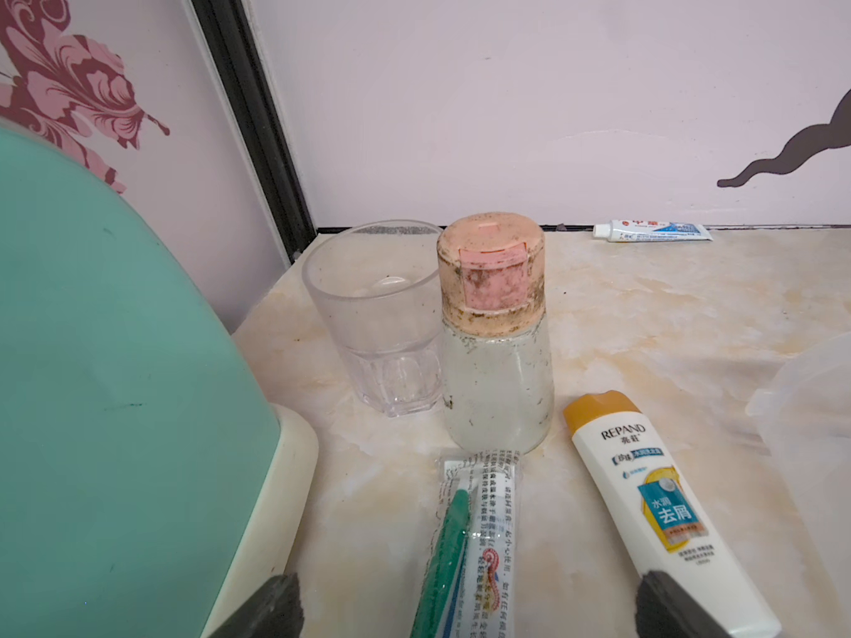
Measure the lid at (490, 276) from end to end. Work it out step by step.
Actual size ≈ 5.2 cm
Endpoints: (490, 212), (490, 337)
Size in pixels = 337 - 212 = 125 px
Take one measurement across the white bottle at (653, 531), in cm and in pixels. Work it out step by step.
Actual size ≈ 3.7 cm
Endpoints: (627, 549), (698, 503)
Size in pixels = sqrt((698 - 627)^2 + (549 - 503)^2) = 85 px
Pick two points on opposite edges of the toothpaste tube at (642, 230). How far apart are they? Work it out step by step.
Actual size ≈ 10.8 cm
Endpoints: (593, 230), (707, 230)
Size in pixels = 707 - 593 = 114 px
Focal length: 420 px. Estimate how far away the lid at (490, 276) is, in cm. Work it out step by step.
Depth = focal length * actual size / size in pixels = 420 * 5.2 / 125 = 17.5 cm
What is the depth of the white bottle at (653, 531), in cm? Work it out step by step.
Depth = focal length * actual size / size in pixels = 420 * 3.7 / 85 = 18.3 cm
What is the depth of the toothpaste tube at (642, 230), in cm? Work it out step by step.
Depth = focal length * actual size / size in pixels = 420 * 10.8 / 114 = 39.8 cm
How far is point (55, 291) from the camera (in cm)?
10.8
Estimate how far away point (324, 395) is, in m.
0.278
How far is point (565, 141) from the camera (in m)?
0.412
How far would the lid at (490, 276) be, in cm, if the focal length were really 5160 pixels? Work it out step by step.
Depth = focal length * actual size / size in pixels = 5160 * 5.2 / 125 = 214.7 cm
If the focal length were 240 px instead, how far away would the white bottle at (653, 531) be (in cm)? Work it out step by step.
Depth = focal length * actual size / size in pixels = 240 * 3.7 / 85 = 10.4 cm
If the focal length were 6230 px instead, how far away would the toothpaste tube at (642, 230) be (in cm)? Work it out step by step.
Depth = focal length * actual size / size in pixels = 6230 * 10.8 / 114 = 590.2 cm
